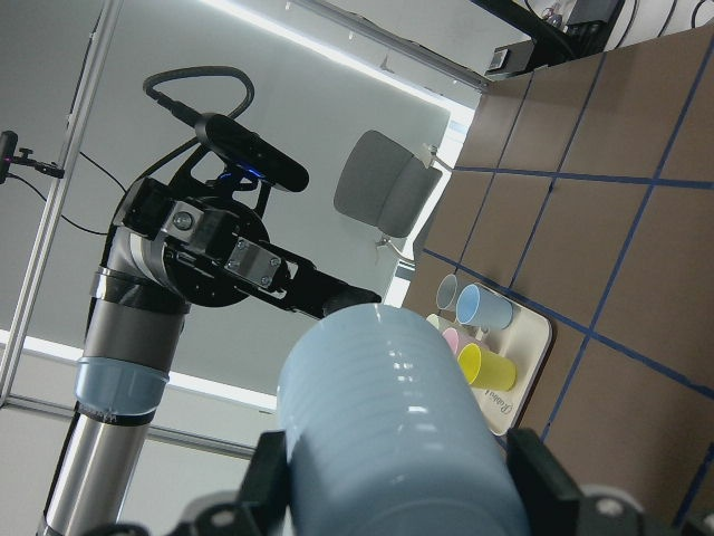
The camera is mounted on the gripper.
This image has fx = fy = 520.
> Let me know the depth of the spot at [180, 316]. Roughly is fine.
45 cm
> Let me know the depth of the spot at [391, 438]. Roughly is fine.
12 cm
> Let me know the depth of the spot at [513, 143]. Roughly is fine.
117 cm
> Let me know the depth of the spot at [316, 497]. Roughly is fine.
12 cm
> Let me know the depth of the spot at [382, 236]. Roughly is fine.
245 cm
